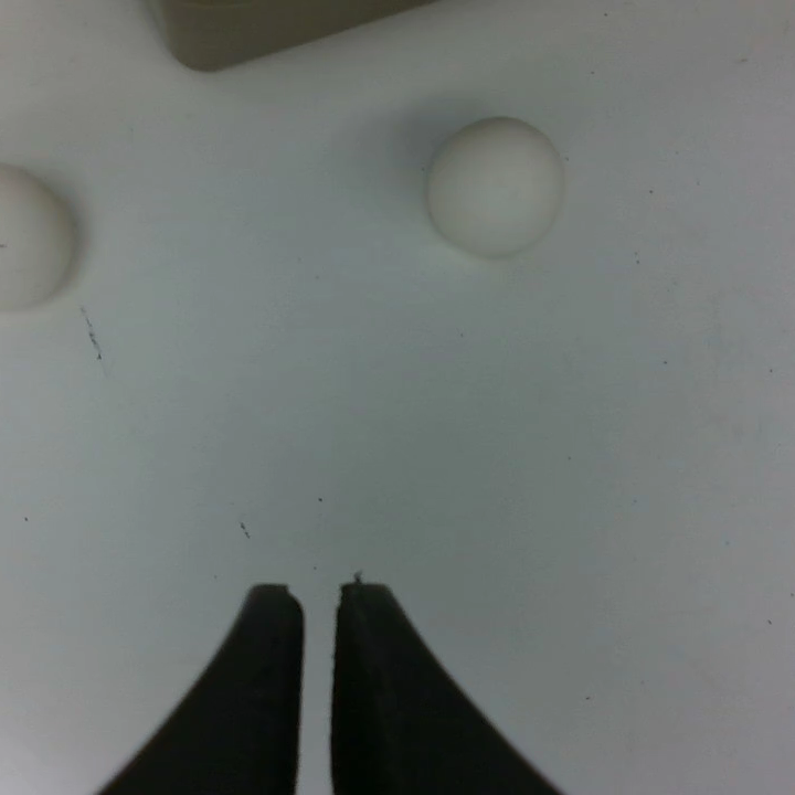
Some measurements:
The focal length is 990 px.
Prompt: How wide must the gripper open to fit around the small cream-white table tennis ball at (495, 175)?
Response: 4.0 cm

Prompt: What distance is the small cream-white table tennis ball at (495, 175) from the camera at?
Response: 28.4 cm

